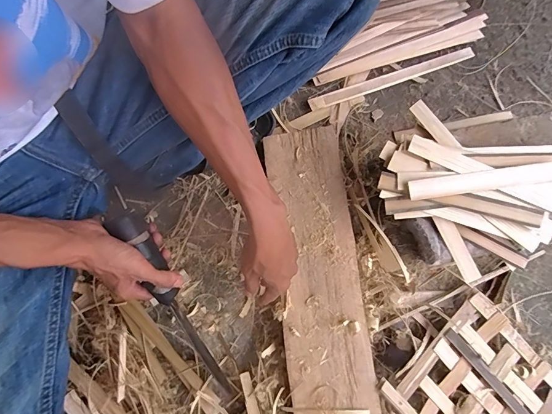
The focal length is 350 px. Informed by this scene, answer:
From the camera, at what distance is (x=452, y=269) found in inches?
23.30

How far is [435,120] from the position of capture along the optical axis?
1.685ft

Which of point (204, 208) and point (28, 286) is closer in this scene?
point (28, 286)

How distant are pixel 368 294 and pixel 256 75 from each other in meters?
0.401

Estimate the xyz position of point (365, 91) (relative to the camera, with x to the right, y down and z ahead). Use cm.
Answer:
(17.1, -22.2, 65.8)

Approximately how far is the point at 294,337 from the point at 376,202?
0.879 feet

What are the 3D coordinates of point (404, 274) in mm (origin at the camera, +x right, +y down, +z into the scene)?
(209, 109, 575)

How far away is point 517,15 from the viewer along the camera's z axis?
27.02 inches

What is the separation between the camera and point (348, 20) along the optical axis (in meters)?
0.328

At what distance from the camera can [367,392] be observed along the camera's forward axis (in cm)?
52.5

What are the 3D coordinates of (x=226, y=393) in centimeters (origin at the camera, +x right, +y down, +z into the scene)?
(-7.9, 29.5, 57.1)

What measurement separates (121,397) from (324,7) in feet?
1.740

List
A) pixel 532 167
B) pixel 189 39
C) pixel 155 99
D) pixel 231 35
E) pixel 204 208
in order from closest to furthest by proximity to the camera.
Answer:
pixel 189 39 → pixel 231 35 → pixel 155 99 → pixel 532 167 → pixel 204 208

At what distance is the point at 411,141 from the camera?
1.630 feet

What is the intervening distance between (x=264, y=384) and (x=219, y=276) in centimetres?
17.8

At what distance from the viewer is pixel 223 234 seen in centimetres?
60.5

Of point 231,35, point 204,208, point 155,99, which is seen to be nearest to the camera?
point 231,35

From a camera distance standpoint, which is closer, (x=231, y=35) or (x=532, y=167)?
(x=231, y=35)

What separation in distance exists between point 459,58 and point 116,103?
0.638 m

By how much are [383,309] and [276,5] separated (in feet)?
1.564

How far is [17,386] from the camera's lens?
357 millimetres

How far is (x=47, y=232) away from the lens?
36.2 centimetres

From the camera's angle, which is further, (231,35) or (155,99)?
(155,99)
